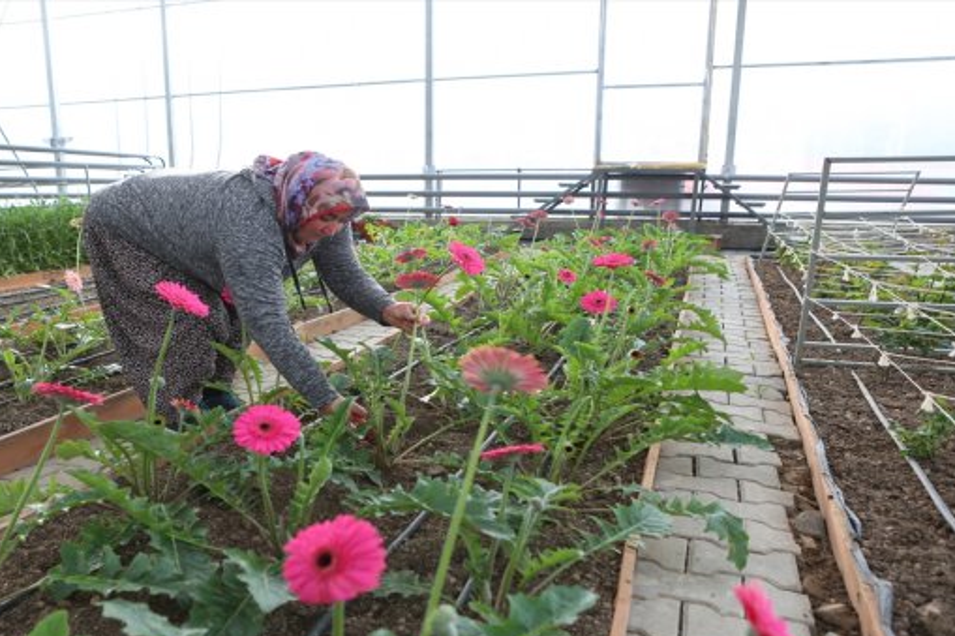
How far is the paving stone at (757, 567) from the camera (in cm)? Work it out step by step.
Opposite edges: (689, 557), (798, 573)
Actual size ≈ 27.8 cm
Apparent size = sqrt((798 - 689)^2 + (573 - 557)^2) = 110 px
Focal length ≈ 770 px
Distance = focal length * actual size / apparent size = 770 * 27.8 / 110 = 194.6 cm
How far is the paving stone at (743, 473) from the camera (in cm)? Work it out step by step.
Opposite edges: (697, 466), (778, 477)
Actual size ≈ 26.9 cm
Apparent size = sqrt((778 - 697)^2 + (477 - 466)^2) = 82 px
Distance = focal length * actual size / apparent size = 770 * 26.9 / 82 = 252.6 cm
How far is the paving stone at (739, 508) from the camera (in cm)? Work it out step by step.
Opposite edges: (661, 491), (788, 519)
Actual size ≈ 37.8 cm
Apparent size = sqrt((788 - 661)^2 + (519 - 491)^2) = 130 px
Distance = focal length * actual size / apparent size = 770 * 37.8 / 130 = 223.9 cm
